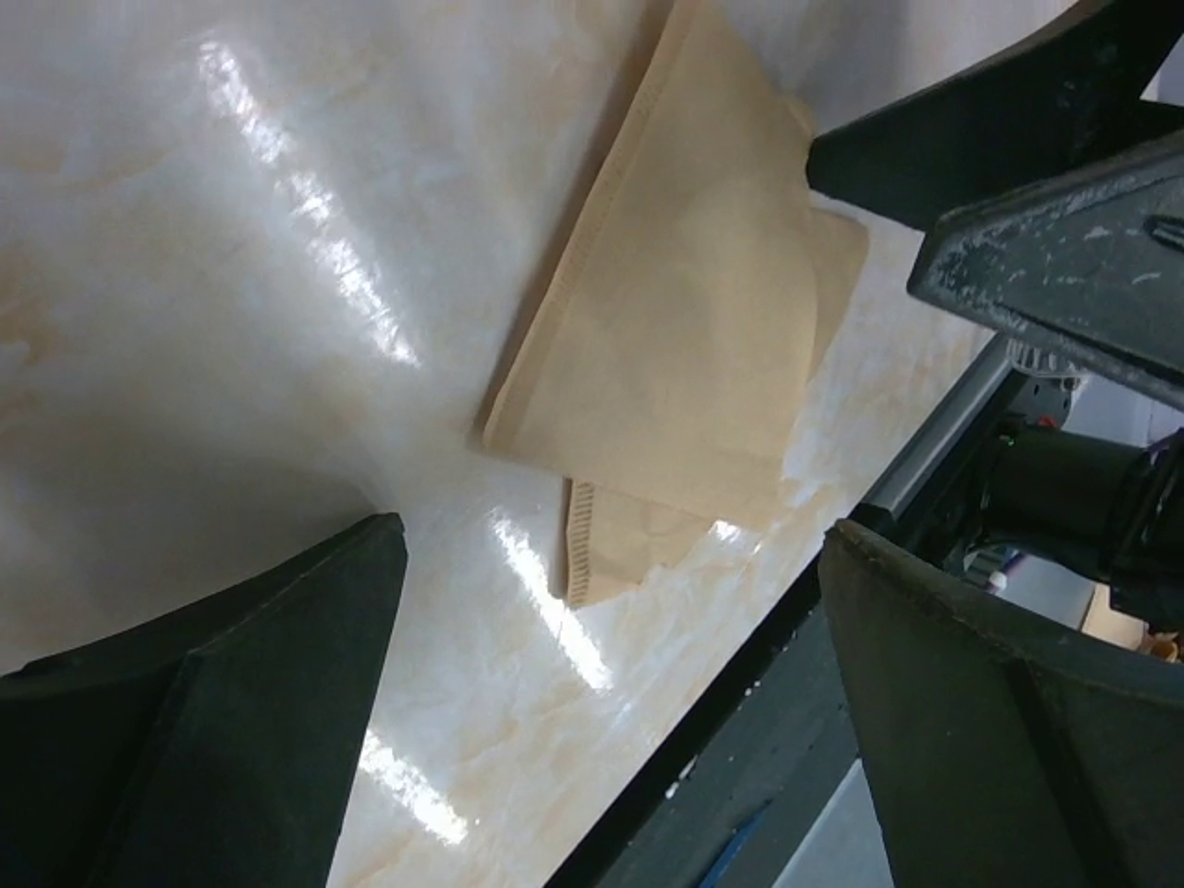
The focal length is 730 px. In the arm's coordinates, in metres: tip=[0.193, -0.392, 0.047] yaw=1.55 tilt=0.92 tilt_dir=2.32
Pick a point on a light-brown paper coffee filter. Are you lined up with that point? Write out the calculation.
Light-brown paper coffee filter: at (655, 387)
Spot straight below the gripper: (512, 497)
Offset right in the image ≈ 0.045 m
Offset up in the image ≈ 0.021 m
Image right, in the arm's axes = (cos(yaw), sin(yaw)) = (cos(1.55), sin(1.55)) = (0.021, 1.000)
Image up, in the arm's axes = (-sin(yaw), cos(yaw)) = (-1.000, 0.021)
Move = offset right × image right + offset up × image up = 0.045 × (0.021, 1.000) + 0.021 × (-1.000, 0.021) = (-0.020, 0.045) m
New position = tip + move = (0.193, -0.392) + (-0.020, 0.045) = (0.173, -0.347) m
Length of the move = √((-0.020)² + 0.045²) = 0.049 m
Lined up (within 0.02 m)? 0.049 ≥ 0.02, so no
